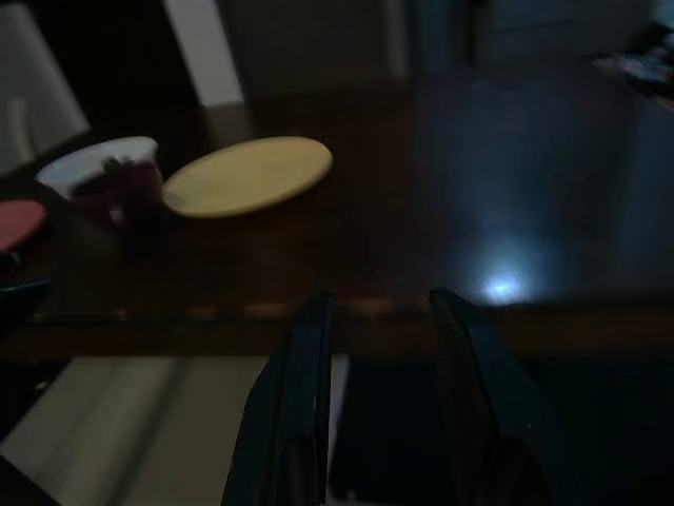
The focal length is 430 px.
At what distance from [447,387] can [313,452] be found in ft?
0.116

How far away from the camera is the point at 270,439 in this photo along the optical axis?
6.4 cm

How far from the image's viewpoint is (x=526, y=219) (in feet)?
1.152

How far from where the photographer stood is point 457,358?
0.084 metres

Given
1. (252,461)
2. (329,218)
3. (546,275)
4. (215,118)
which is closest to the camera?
(252,461)

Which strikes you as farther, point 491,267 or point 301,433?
point 491,267

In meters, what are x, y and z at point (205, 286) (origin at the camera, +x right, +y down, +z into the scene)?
(-0.111, 0.035, 0.361)

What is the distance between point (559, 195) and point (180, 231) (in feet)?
1.237

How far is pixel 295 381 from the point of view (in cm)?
7.2

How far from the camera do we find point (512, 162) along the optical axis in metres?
0.444

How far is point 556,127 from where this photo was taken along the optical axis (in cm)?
49.9

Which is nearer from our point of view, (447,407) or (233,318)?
(447,407)

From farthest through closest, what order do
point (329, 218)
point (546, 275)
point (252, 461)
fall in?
1. point (329, 218)
2. point (546, 275)
3. point (252, 461)

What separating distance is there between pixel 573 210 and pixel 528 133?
18.4 cm

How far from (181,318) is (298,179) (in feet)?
0.695

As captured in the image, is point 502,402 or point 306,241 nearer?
point 502,402

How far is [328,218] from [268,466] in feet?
1.184

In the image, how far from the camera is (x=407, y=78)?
2.856 feet

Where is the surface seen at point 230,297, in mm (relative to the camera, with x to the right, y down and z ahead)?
(-85, 42, 340)

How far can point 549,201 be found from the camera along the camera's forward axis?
36.7cm

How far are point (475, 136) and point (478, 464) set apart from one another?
504mm

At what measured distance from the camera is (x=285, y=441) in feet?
0.209

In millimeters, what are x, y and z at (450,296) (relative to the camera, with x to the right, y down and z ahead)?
(28, 13, 103)
